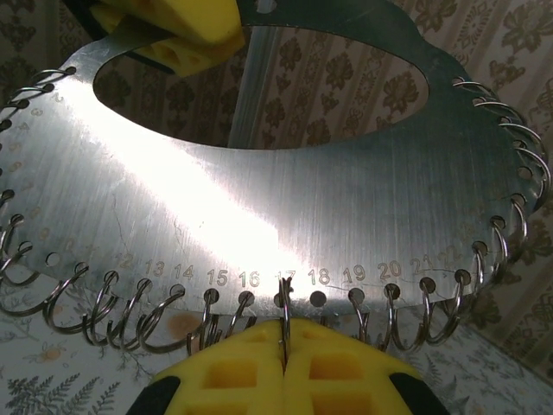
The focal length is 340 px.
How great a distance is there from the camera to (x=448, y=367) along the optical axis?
0.452 m

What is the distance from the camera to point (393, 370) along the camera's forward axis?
63mm

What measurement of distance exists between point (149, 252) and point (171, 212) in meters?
0.013

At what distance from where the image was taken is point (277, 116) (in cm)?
81.4

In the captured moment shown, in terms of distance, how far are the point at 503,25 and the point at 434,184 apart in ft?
1.767

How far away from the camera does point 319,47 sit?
70.7cm

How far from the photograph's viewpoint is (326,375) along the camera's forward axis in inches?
2.81

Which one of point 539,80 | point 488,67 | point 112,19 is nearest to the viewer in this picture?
point 112,19

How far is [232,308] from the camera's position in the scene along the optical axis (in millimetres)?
93

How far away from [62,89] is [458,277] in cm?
14.1

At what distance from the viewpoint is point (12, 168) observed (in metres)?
0.103

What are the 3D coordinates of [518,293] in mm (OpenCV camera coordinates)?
(370, 133, 517)

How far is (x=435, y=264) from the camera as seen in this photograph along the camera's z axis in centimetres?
9.5

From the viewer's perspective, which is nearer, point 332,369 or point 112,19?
point 332,369

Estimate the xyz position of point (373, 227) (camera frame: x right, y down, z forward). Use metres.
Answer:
(0.028, 0.006, 0.099)

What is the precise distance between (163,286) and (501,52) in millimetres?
593

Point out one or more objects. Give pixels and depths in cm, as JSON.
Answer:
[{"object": "thin round metal plate", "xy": [260, 199], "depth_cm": 10.3}]

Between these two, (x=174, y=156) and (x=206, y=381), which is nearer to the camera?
(x=206, y=381)
